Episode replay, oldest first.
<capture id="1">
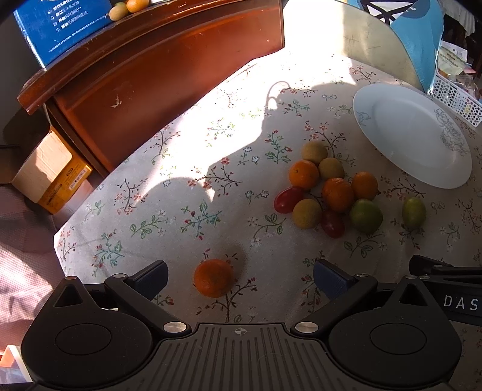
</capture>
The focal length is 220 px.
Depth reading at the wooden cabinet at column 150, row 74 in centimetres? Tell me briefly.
Around 24.2 centimetres.
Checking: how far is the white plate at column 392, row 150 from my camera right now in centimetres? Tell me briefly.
Approximately 21.6 centimetres.
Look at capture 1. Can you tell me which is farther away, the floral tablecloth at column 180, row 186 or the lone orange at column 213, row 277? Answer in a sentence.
I'd go with the floral tablecloth.
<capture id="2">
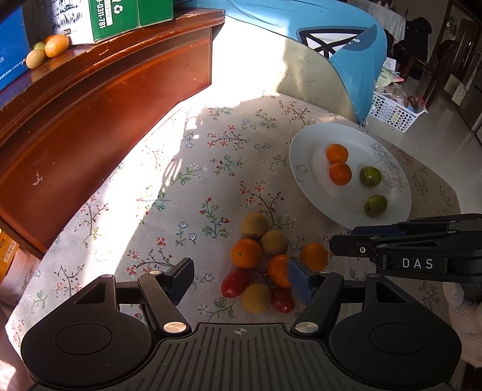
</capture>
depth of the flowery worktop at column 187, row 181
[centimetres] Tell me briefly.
Roughly 27.2 centimetres.
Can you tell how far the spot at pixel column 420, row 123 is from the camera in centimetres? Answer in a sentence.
The depth is 118.8 centimetres.
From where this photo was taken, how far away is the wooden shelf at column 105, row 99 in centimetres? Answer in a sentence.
That's 21.3 centimetres.
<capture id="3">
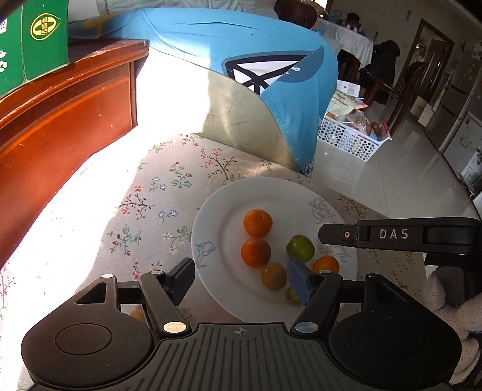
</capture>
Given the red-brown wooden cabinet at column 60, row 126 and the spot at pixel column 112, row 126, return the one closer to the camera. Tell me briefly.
The red-brown wooden cabinet at column 60, row 126.
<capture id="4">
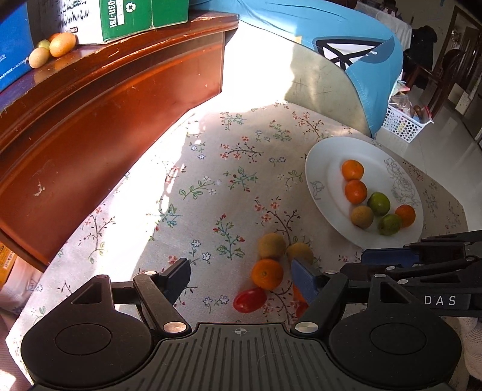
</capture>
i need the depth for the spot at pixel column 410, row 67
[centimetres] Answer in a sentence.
That's 126.1 centimetres.
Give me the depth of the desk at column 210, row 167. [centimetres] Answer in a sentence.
That's 28.8 centimetres.
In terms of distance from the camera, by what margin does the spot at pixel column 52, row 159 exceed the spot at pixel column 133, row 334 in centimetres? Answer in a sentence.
I'd say 10.7 centimetres.
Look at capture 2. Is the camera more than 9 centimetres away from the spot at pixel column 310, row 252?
yes
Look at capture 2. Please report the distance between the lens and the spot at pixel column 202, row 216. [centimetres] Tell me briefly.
Roughly 24.6 centimetres.
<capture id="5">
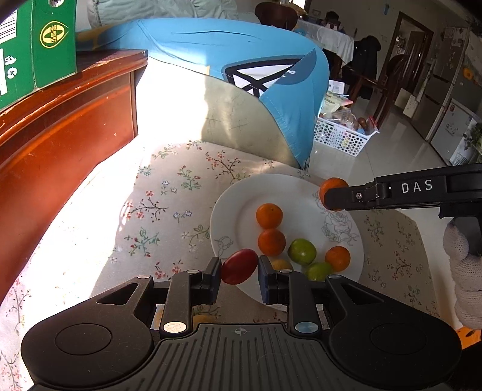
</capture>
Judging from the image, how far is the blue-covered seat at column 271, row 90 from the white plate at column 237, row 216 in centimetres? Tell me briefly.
Around 18.8 centimetres, point to point.
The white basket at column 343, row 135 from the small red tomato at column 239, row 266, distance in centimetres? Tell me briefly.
119.5 centimetres or so.
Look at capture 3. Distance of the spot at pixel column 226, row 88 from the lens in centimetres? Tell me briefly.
Maybe 29.3 centimetres.
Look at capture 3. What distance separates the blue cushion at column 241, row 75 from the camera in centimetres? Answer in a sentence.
It's roughly 27.0 centimetres from the lens.
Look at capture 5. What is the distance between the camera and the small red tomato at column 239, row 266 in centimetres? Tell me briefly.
Estimated at 14.5 centimetres.
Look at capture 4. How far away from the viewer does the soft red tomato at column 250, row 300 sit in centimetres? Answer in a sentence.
I'd say 18.4 centimetres.
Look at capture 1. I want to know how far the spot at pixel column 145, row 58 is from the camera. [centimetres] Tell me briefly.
22.0 centimetres, roughly.
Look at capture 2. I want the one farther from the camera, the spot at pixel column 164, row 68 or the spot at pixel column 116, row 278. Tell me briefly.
Farther: the spot at pixel column 164, row 68
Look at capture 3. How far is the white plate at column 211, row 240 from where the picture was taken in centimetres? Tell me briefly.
Maybe 23.9 centimetres.
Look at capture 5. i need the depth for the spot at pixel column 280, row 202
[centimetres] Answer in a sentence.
It's about 31.2 centimetres away.
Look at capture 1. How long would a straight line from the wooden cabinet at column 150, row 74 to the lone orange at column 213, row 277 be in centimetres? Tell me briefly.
Straight line: 26.1 centimetres.
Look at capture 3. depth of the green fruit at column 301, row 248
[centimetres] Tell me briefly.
About 23.3 centimetres from the camera.
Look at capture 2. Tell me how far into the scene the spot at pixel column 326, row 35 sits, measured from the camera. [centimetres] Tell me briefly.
Somewhere near 26.7 centimetres.
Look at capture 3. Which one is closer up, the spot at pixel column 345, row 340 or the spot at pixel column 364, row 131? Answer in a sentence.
The spot at pixel column 345, row 340 is closer.
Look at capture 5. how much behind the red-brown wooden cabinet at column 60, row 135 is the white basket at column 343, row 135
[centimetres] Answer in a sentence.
The gap is 90.0 centimetres.
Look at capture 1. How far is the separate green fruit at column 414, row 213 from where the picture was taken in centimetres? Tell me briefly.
Roughly 16.7 centimetres.
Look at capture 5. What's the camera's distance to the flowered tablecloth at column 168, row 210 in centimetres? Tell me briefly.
Roughly 27.7 centimetres.
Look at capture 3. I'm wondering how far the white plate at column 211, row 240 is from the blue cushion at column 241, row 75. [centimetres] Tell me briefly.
Around 22.2 centimetres, point to point.
